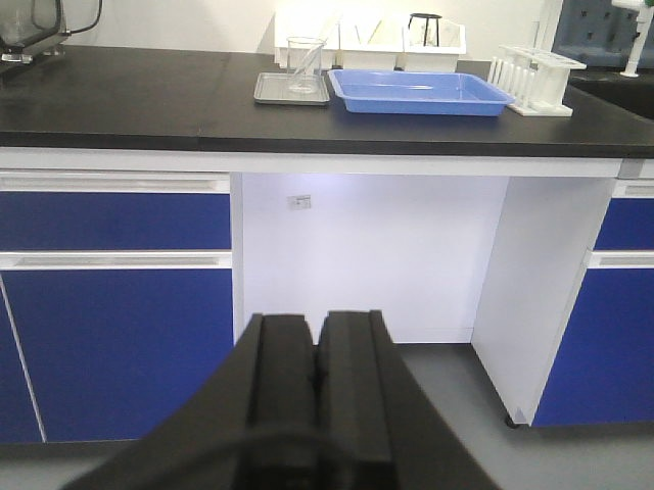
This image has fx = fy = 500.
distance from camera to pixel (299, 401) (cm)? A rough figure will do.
9 centimetres
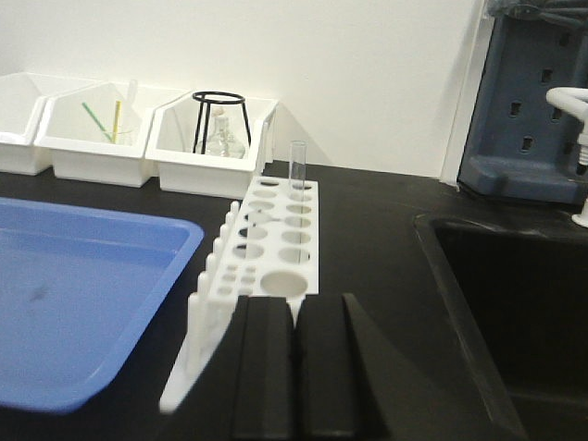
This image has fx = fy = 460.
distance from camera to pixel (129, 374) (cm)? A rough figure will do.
34 centimetres
